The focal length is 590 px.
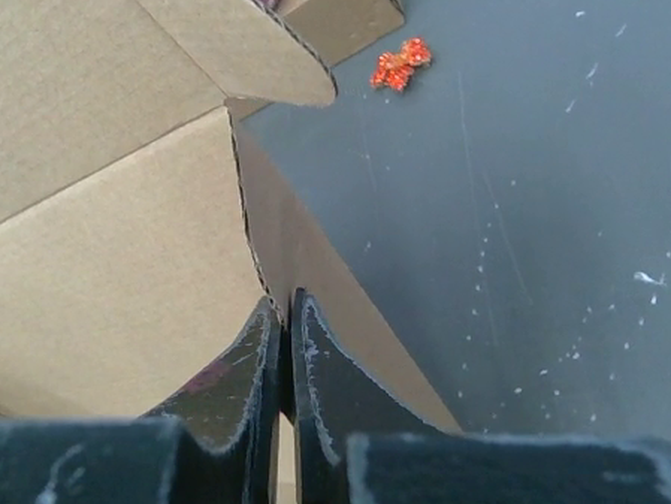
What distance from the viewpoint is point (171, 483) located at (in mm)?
31

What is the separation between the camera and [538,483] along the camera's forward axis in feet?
0.108

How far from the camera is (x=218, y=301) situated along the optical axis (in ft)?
0.668

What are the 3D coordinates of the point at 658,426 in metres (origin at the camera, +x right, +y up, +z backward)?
(0.141, -0.076, -0.264)

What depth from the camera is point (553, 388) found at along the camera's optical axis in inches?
11.54

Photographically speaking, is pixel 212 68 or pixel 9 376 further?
pixel 9 376

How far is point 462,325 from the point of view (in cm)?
32.9

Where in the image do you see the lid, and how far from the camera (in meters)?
(53, 240), 0.201 meters

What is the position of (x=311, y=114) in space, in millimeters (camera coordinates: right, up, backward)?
(-19, 107, -450)

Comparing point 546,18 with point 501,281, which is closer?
point 501,281

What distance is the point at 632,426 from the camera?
27.0 centimetres

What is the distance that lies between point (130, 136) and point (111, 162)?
0.044 feet

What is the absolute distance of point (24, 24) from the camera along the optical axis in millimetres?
134

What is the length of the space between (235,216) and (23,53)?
71 mm

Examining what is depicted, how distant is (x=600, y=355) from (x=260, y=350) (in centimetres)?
22.9

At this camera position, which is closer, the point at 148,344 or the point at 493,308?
the point at 148,344

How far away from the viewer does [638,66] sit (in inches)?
12.40

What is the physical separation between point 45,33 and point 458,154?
10.68 inches
